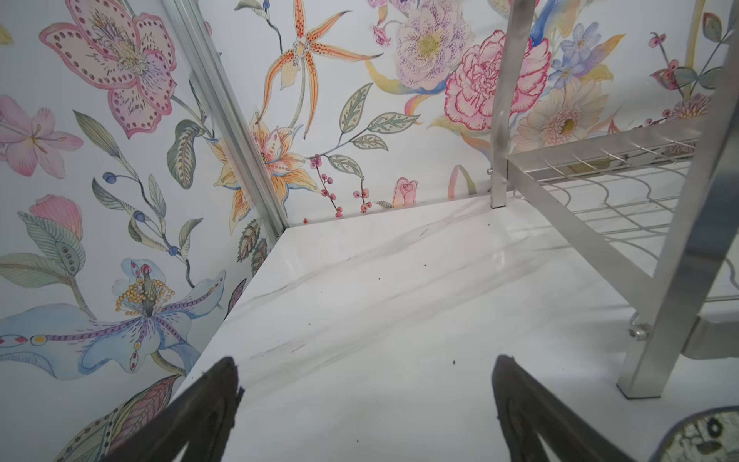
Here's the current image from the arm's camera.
The camera is separated from pixel (642, 146) by 35.5cm.
Measured in 3D, the distance from pixel (593, 18) to pixel (489, 224) is 30.8cm.
From the lens, pixel (255, 265) is about 50.2cm away.
